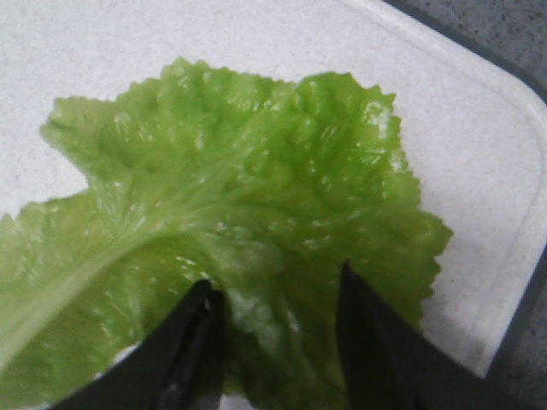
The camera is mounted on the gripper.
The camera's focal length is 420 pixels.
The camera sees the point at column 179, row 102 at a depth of 0.14 meters.
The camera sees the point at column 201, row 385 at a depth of 0.09 meters.
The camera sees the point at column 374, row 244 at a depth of 0.12 meters.
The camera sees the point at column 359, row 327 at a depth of 0.09 meters.
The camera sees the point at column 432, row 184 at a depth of 0.15 meters.
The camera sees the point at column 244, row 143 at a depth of 0.13 meters.
